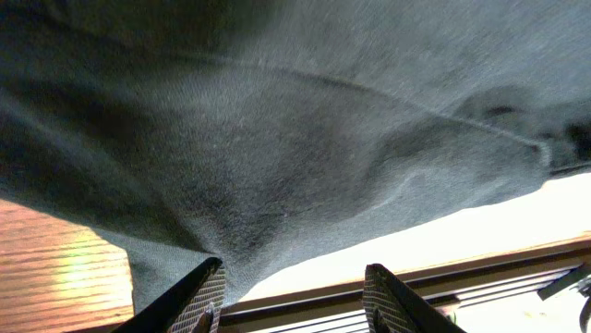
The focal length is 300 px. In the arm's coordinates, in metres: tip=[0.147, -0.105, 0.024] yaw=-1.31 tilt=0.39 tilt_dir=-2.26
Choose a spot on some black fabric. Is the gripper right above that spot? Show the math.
Black fabric: pixel (253, 132)
Spot straight below the gripper: (275, 197)
Gap right in the image ≈ -0.005 m
Gap up in the image ≈ 0.030 m
Image right, in the arm's axes = (cos(yaw), sin(yaw)) = (cos(-1.31), sin(-1.31)) = (0.258, -0.966)
Image up, in the arm's axes = (-sin(yaw), cos(yaw)) = (0.966, 0.258)
Move = gap right × image right + gap up × image up = -0.005 × (0.258, -0.966) + 0.030 × (0.966, 0.258) = (0.028, 0.013) m
Target = tip + move = (0.147, -0.105) + (0.028, 0.013) = (0.175, -0.092) m
Length of the move = √(0.028² + 0.013²) = 0.031 m
Lined up (within 0.02 m)? 0.031 ≥ 0.02, so no
